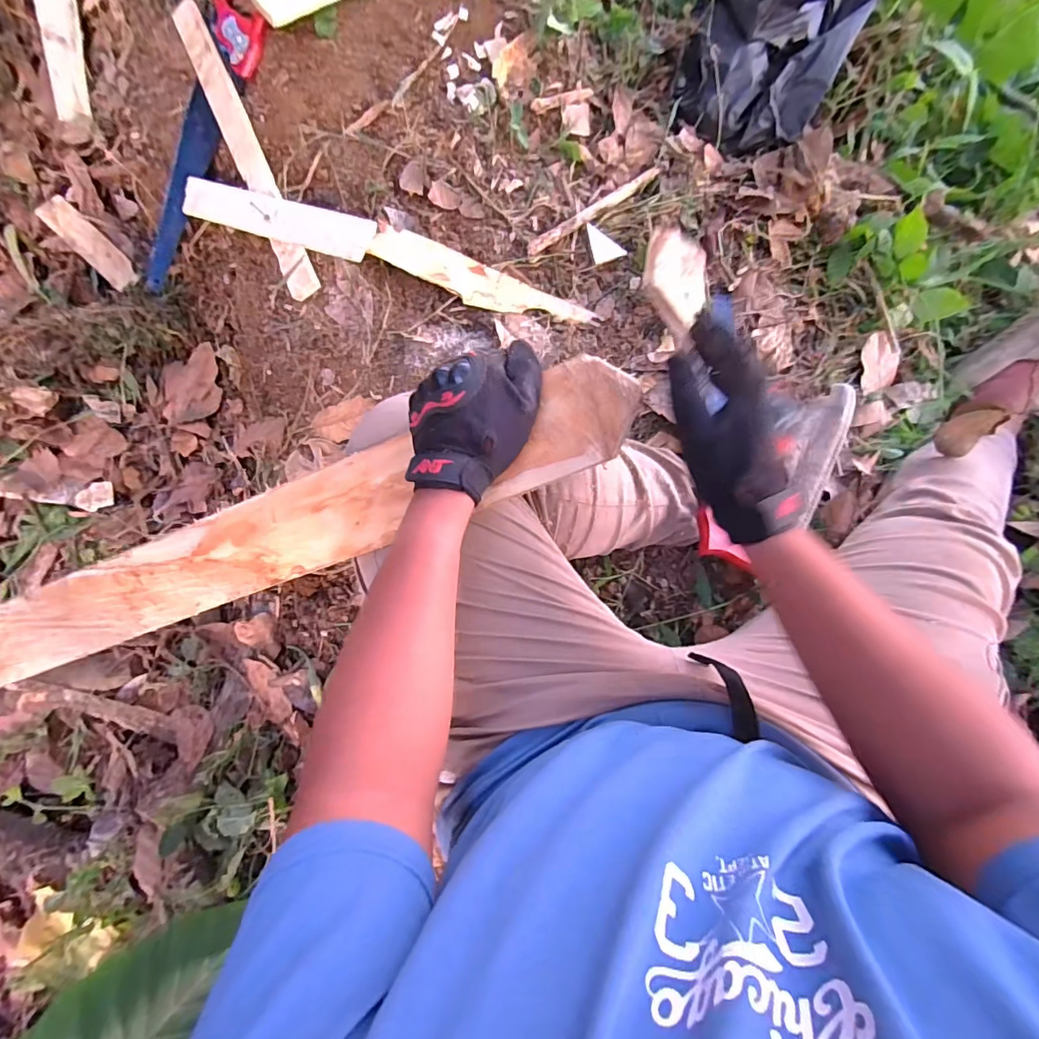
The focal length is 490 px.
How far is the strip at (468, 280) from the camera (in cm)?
68.9
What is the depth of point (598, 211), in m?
0.723
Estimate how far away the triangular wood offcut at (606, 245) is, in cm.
72.7
